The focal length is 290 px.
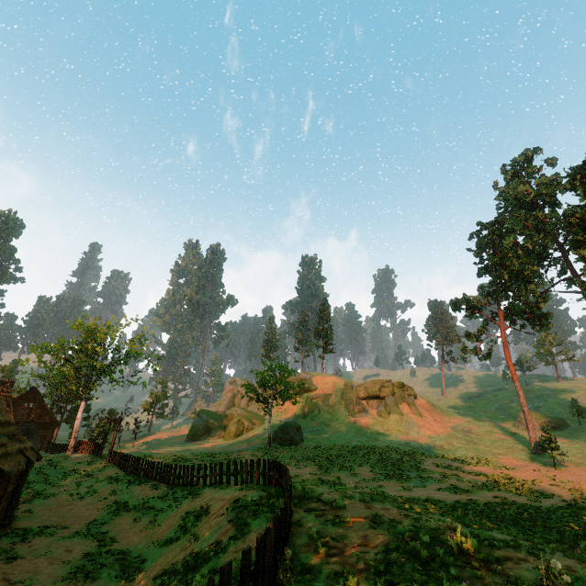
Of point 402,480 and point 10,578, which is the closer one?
point 10,578

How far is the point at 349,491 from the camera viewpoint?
14.1 metres

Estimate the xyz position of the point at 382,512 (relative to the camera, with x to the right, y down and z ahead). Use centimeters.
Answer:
(330, 812, 1080)

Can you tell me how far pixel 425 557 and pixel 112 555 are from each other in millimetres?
14286

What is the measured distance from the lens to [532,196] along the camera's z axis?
4300cm

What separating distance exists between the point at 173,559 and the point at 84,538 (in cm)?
753

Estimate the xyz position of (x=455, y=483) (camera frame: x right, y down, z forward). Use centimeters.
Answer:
(1261, 1487, 2283)

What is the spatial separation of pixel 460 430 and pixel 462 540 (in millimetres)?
40807

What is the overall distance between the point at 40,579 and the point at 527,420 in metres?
42.3

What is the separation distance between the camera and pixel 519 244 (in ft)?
134

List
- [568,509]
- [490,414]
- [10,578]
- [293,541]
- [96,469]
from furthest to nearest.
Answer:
[490,414] > [96,469] > [568,509] > [10,578] > [293,541]

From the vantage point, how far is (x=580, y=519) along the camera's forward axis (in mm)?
15363

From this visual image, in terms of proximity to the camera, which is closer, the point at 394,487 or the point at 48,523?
the point at 48,523

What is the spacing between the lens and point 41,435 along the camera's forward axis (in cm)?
4139

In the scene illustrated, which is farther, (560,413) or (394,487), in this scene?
(560,413)

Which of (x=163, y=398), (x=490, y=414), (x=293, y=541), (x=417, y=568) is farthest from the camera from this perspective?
(x=163, y=398)

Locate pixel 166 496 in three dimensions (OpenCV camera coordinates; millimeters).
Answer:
(-7788, 12587, 18097)

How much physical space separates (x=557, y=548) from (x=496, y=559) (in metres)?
5.21

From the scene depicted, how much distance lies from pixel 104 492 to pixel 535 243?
169ft

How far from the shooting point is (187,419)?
79.4m

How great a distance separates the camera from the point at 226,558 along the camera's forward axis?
8.77 metres

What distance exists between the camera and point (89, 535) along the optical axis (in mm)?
15471

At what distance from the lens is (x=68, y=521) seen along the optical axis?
17282mm
